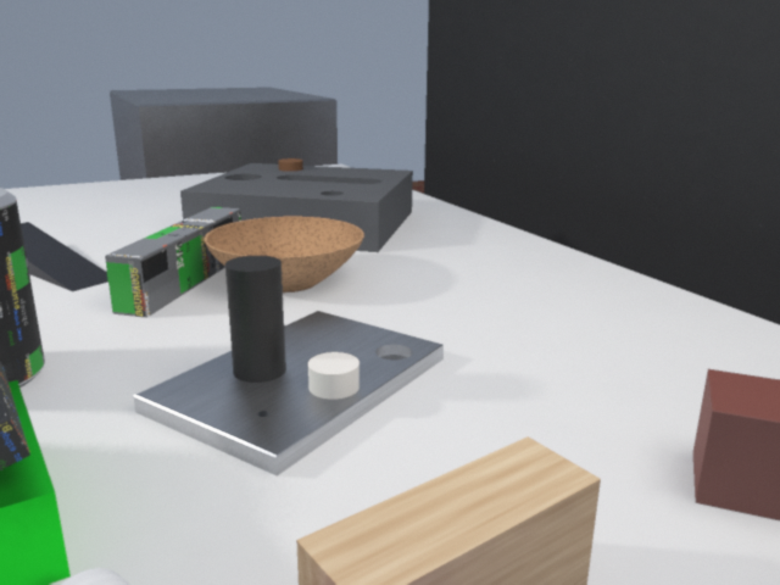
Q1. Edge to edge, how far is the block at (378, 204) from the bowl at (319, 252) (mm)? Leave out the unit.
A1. 41

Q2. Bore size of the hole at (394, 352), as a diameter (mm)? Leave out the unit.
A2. 23

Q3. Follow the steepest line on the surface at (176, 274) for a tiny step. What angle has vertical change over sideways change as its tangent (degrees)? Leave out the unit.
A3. 90

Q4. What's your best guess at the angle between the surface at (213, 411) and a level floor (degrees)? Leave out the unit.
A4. 0

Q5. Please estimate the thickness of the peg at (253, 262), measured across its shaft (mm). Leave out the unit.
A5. 31

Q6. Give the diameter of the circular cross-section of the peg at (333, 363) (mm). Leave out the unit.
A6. 28

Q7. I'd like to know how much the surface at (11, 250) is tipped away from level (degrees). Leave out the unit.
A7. 90

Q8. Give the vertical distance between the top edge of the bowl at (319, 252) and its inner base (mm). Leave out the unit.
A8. 40

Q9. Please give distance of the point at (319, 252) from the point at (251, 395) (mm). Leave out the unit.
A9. 254

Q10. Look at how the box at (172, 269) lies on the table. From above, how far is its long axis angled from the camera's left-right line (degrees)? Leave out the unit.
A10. 76

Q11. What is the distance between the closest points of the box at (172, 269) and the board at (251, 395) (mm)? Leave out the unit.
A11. 109

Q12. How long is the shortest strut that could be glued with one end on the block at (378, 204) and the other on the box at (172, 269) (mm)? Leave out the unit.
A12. 42

